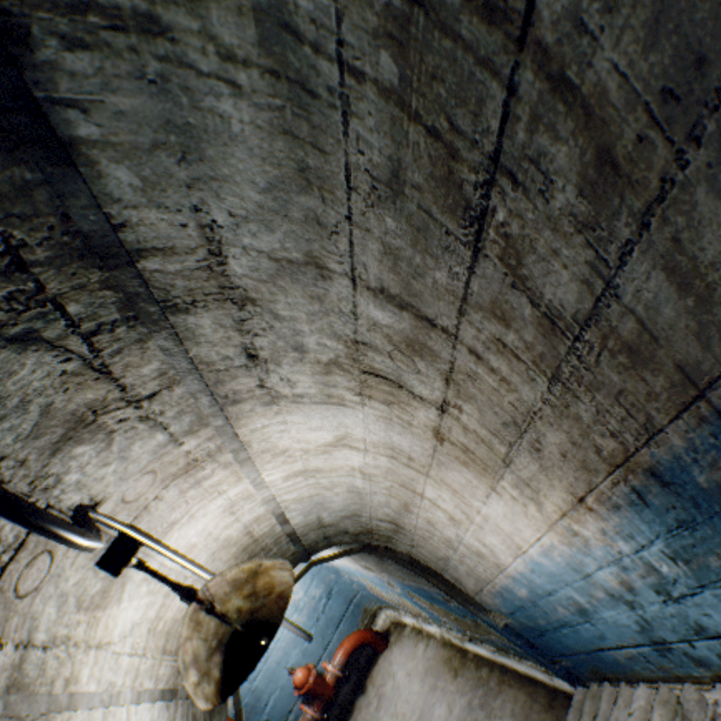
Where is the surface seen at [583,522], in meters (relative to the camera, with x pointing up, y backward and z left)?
(-0.60, -1.89, -0.82)

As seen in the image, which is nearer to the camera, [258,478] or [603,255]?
[603,255]

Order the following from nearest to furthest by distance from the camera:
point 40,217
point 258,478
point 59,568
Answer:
point 40,217 → point 59,568 → point 258,478

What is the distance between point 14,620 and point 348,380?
1.04 metres

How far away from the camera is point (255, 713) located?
6280 mm

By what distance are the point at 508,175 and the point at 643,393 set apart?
0.62m

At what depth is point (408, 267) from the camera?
121cm

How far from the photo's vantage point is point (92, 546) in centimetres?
105

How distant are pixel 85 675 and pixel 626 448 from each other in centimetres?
172

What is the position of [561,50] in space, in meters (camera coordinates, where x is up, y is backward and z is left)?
(0.43, -0.73, -0.28)

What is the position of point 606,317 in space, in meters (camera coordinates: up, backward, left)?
(0.09, -1.07, -0.51)

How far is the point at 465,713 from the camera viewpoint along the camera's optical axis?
17.3 ft

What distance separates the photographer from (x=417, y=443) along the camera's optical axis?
2050 millimetres

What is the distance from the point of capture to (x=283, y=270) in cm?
123

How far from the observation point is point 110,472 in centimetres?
143

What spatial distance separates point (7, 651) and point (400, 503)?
1.83 m

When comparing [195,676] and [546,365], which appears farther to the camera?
[195,676]

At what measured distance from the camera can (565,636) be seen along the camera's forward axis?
135 inches

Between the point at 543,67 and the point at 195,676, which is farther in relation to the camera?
the point at 195,676

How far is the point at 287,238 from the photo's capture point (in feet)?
3.77

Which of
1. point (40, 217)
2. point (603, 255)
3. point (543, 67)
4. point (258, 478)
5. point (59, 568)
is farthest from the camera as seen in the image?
point (258, 478)

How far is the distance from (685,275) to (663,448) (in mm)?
590

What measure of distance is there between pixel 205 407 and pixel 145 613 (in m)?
0.95
